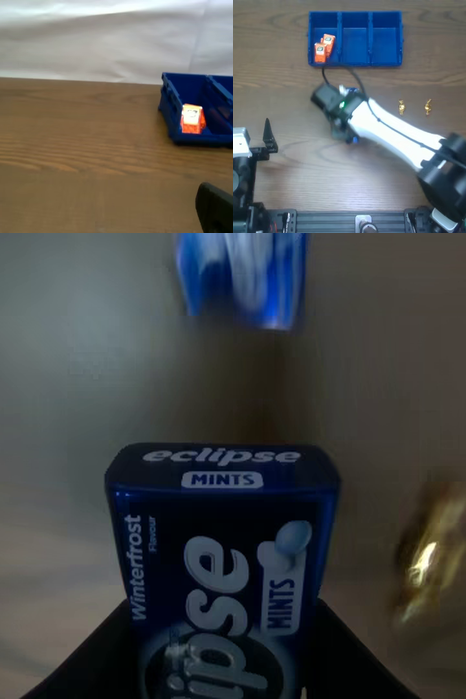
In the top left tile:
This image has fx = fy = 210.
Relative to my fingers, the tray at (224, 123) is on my right.
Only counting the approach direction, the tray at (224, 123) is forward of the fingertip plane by 26.7 cm.
